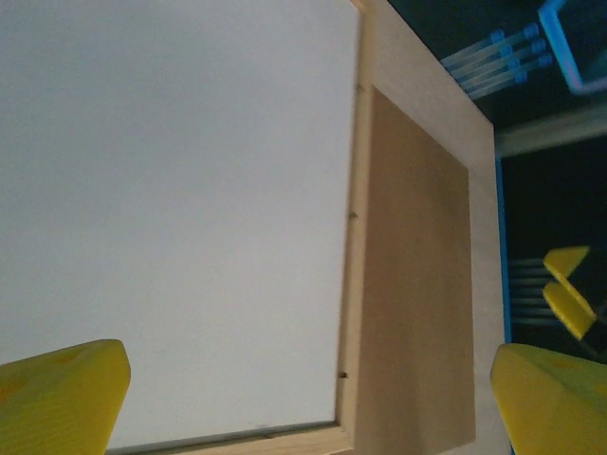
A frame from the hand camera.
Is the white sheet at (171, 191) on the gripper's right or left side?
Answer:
The answer is left.
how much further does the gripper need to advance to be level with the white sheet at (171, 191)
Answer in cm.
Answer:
Approx. 15.1 centimetres.
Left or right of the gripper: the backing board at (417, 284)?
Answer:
Looks like right.
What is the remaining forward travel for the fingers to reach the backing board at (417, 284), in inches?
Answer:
11.7 inches ahead.
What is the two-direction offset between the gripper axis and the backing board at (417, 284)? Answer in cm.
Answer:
You'd move 13.0 centimetres right and 18.9 centimetres down.
